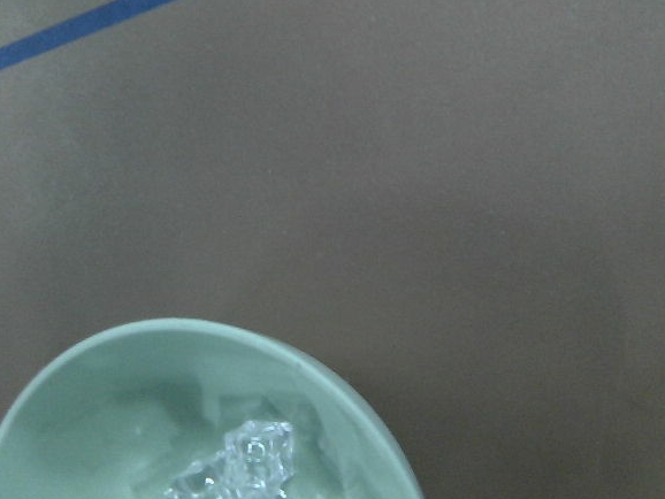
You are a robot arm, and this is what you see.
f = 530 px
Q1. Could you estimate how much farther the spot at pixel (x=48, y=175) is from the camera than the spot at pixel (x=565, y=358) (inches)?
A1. 2.3

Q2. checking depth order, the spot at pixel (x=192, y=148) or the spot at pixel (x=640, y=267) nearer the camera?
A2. spot at pixel (x=640, y=267)

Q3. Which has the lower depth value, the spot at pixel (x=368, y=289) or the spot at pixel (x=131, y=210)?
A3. spot at pixel (x=368, y=289)

